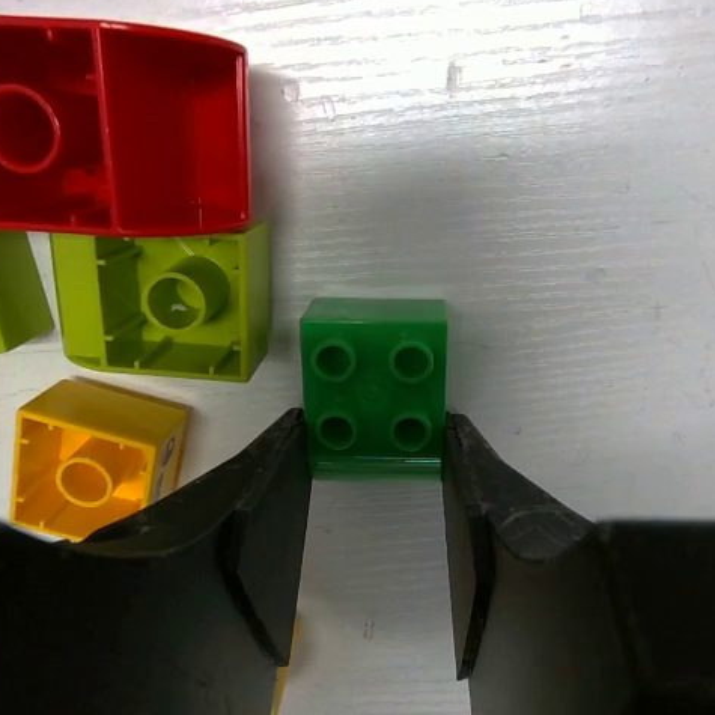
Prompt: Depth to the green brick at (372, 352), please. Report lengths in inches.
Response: ~5 inches

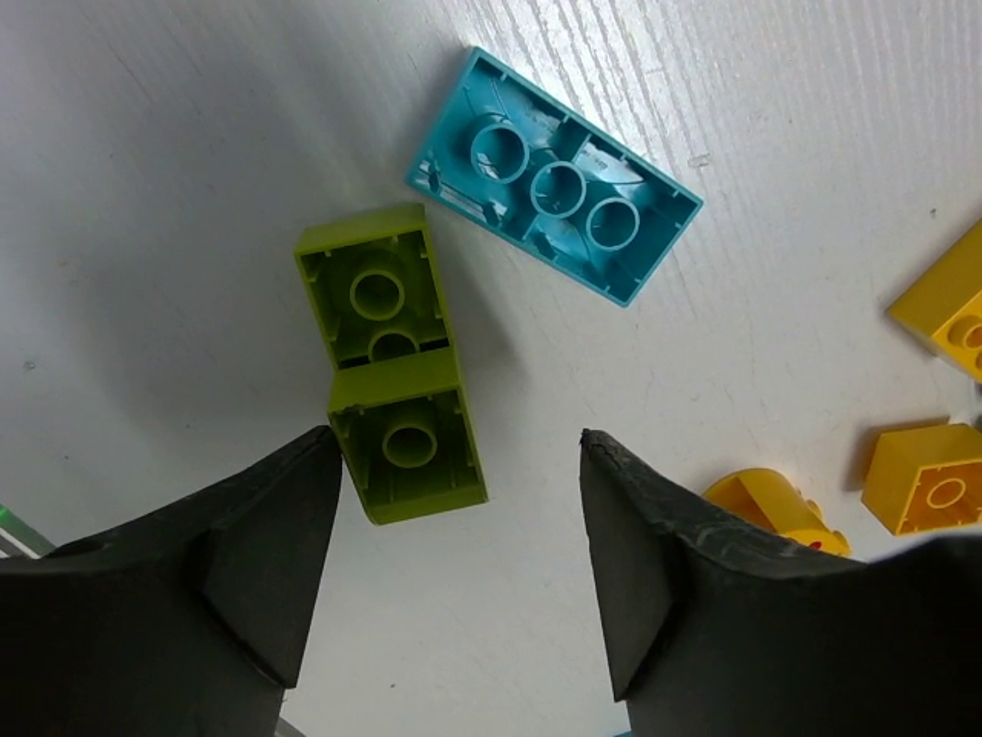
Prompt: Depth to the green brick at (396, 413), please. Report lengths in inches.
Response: ~6 inches

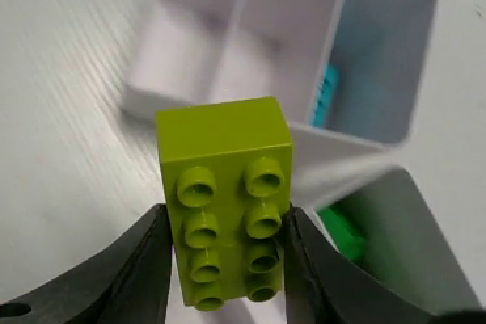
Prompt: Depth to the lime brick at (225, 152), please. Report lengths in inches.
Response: ~5 inches

